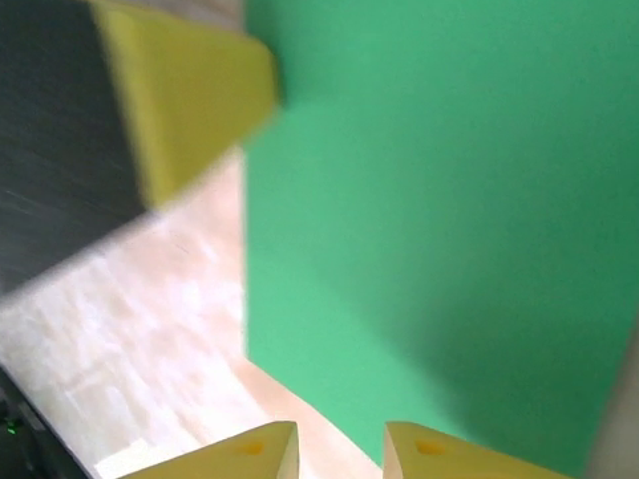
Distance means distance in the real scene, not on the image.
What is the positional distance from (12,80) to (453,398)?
0.092 meters

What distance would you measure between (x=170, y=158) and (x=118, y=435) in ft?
0.748

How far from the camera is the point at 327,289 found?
12.2cm

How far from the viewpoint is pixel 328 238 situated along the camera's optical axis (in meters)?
0.117

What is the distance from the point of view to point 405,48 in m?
0.091

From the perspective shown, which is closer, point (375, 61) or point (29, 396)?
point (375, 61)

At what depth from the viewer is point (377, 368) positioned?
0.381ft

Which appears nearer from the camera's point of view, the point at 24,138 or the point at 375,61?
the point at 24,138

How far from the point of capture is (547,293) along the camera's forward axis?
0.273 feet

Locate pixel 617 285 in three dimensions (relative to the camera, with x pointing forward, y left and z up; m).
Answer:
(0.075, -0.044, -0.007)

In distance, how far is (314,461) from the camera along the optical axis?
144 millimetres

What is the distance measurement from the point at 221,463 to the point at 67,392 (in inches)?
11.24

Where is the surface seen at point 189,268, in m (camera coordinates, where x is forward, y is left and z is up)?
(0.167, 0.041, -0.009)

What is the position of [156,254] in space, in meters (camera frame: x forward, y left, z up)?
(0.181, 0.056, -0.005)

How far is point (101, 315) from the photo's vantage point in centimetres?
23.6

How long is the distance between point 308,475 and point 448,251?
88mm

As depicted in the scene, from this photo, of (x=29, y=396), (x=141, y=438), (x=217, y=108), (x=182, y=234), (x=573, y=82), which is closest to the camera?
(x=573, y=82)

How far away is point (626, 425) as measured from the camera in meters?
0.079

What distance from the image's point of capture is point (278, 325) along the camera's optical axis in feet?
0.458

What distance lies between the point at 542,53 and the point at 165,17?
5.8 centimetres

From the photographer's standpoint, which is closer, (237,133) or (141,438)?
(237,133)

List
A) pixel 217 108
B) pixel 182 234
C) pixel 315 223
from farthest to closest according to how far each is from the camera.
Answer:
pixel 182 234, pixel 315 223, pixel 217 108
